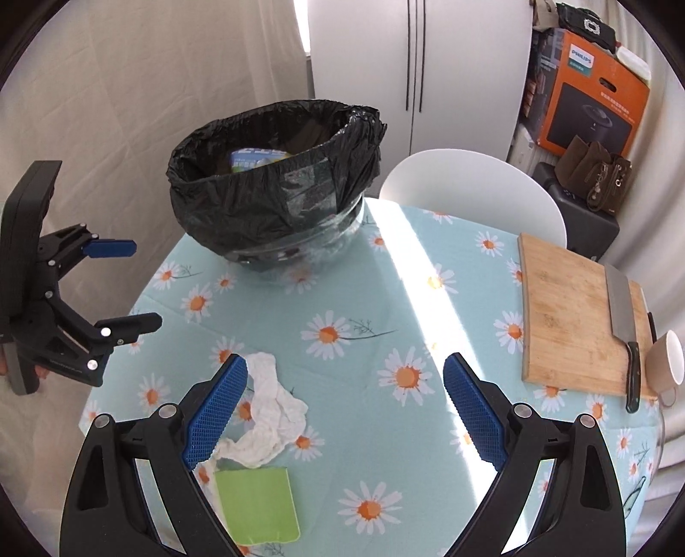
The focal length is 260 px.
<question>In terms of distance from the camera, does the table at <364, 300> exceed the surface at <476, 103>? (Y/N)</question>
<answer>N.</answer>
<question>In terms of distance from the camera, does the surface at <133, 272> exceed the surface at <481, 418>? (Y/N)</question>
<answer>Y.</answer>
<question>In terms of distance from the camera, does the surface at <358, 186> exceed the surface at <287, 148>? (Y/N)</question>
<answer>N.</answer>
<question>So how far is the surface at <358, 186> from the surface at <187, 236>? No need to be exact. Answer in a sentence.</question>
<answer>The Euclidean distance from the surface at <358, 186> to the surface at <187, 236> measures 363 mm.</answer>
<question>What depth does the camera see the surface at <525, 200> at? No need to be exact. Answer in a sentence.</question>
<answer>The camera sees the surface at <525, 200> at a depth of 389 mm.</answer>
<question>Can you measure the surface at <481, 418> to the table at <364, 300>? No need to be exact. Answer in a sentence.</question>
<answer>The vector from the surface at <481, 418> to the table at <364, 300> has a length of 263 mm.</answer>
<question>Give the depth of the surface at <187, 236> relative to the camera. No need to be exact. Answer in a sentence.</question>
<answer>The estimated depth of the surface at <187, 236> from the camera is 435 mm.</answer>
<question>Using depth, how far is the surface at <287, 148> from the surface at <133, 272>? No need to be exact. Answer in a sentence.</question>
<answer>The segment joining the surface at <287, 148> and the surface at <133, 272> has a length of 496 mm.</answer>
